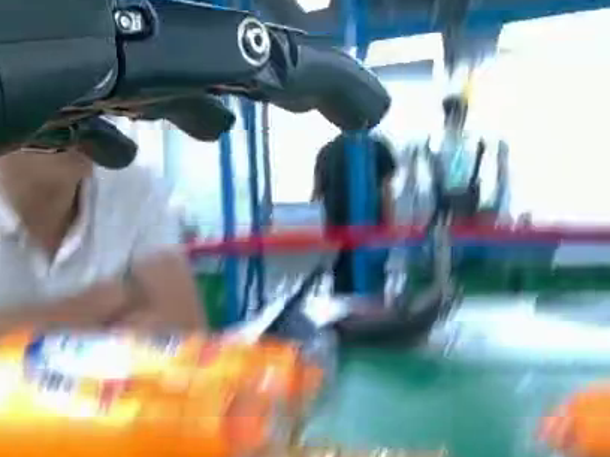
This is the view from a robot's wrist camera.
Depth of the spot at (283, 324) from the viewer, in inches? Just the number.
33.4
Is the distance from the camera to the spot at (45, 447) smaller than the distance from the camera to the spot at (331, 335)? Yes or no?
yes
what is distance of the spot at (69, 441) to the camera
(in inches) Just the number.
14.2
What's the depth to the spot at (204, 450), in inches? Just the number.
14.6
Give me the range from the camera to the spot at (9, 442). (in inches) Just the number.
14.4
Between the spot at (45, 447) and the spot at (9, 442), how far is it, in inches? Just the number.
1.0
